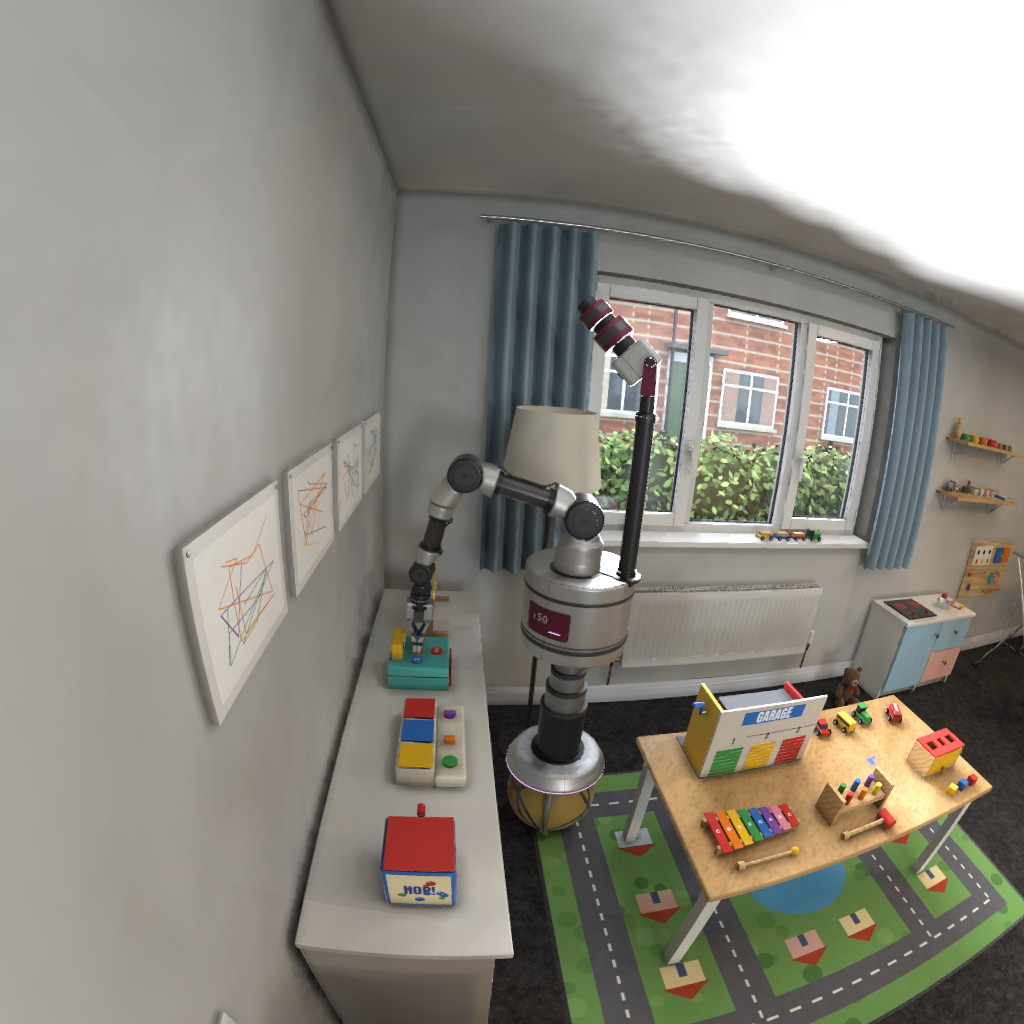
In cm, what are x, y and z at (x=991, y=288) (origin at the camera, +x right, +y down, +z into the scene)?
(233.5, -108.8, 158.3)

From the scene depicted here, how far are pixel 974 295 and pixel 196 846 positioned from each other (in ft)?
11.447

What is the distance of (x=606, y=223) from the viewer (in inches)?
78.39

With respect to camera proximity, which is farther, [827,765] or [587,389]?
[587,389]

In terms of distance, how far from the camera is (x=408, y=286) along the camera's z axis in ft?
6.558

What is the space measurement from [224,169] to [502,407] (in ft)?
5.322

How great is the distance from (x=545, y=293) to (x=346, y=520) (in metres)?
1.232

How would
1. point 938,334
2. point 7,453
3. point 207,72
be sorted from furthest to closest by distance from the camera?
point 938,334 > point 207,72 > point 7,453

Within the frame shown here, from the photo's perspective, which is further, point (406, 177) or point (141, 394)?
point (406, 177)

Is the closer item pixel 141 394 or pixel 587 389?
pixel 141 394

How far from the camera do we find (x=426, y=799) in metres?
1.102

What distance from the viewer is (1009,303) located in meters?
1.660

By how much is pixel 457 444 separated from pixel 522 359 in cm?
46.2

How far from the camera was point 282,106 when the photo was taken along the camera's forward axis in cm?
59.7

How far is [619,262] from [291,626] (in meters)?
1.936

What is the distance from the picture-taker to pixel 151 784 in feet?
1.310

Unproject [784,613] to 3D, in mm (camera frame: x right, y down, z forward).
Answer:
(1490, 555, 2533)

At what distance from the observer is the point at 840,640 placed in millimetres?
2778

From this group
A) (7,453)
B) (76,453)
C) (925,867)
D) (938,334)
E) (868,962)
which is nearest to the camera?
(7,453)

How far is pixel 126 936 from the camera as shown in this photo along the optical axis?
0.903ft

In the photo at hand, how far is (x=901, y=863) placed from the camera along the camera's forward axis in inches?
54.35

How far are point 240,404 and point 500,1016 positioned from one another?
1708mm

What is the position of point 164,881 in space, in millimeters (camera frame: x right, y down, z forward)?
(-380, 404, 373)
